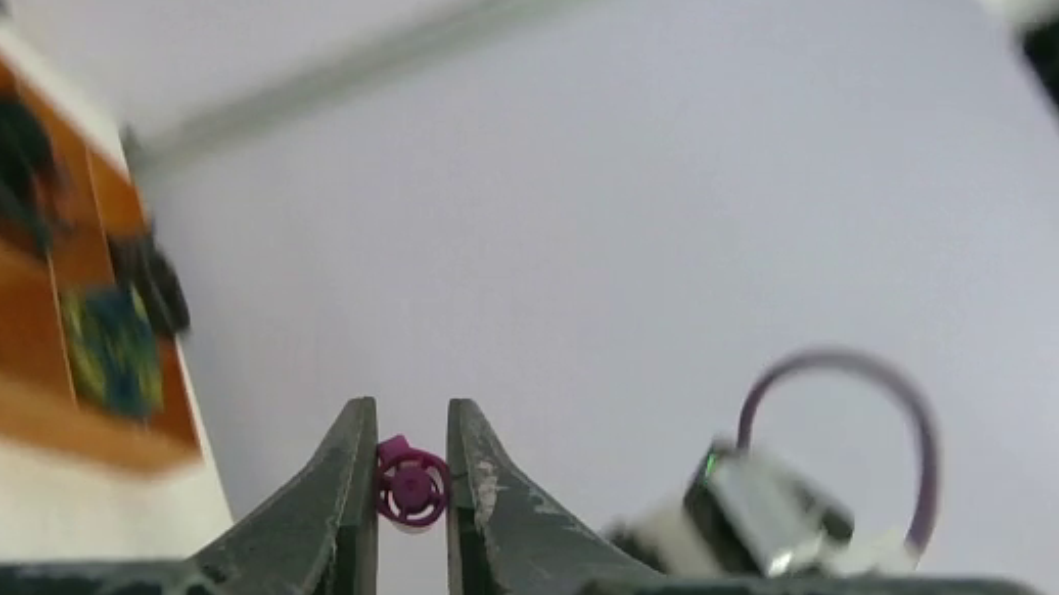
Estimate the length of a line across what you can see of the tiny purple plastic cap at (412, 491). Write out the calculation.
True size ≈ 1.2 cm
Endpoints: (412, 448), (412, 528)
Apparent size = 528 - 448 = 80 px
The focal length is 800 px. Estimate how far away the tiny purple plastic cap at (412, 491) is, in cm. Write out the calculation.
Distance from the camera = focal length * true size / apparent size = 800 * 1.2 / 80 = 12.0 cm
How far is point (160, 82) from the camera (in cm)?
83.1
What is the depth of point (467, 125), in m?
0.88
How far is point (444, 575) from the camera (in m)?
0.77
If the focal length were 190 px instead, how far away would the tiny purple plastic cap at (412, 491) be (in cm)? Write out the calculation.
Distance from the camera = focal length * true size / apparent size = 190 * 1.2 / 80 = 2.9 cm
